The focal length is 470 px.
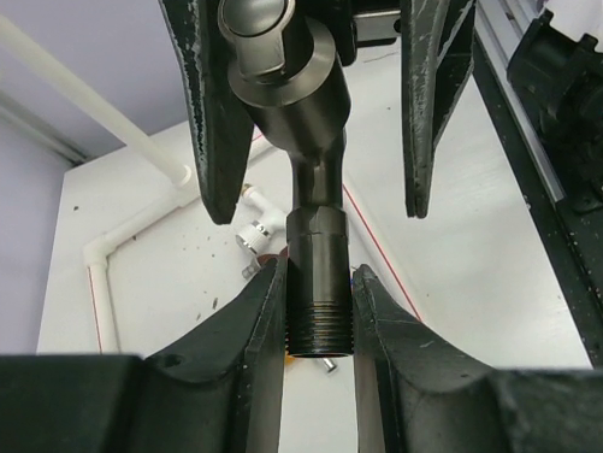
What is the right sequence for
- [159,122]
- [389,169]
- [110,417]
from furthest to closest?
[159,122]
[389,169]
[110,417]

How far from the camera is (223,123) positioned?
134 millimetres

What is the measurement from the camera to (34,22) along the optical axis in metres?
0.670

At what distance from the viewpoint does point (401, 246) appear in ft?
1.759

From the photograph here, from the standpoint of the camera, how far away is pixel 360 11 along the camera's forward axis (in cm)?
16.8

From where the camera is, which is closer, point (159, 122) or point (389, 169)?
point (389, 169)

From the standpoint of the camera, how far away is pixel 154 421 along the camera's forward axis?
0.143ft

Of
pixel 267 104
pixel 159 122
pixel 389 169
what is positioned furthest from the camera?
pixel 159 122

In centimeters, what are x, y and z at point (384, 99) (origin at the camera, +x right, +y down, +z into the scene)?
(11.3, -17.3, 63.4)

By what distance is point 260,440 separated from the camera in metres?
0.085

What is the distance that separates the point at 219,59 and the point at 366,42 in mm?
69

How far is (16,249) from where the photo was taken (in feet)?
2.438

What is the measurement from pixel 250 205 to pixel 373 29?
0.478 m

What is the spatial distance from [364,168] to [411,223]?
10.3cm

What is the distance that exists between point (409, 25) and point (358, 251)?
447 mm

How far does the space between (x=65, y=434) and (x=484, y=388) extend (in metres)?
0.030

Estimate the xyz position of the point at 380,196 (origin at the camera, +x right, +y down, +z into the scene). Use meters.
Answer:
(0.097, -0.036, 0.573)

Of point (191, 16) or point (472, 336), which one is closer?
point (191, 16)

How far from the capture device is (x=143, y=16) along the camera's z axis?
2.237 ft

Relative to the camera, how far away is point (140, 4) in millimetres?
665

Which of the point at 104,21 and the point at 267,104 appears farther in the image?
the point at 104,21

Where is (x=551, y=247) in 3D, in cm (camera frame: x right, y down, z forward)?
(25.6, 2.1, 47.0)

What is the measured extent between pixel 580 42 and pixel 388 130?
0.865ft
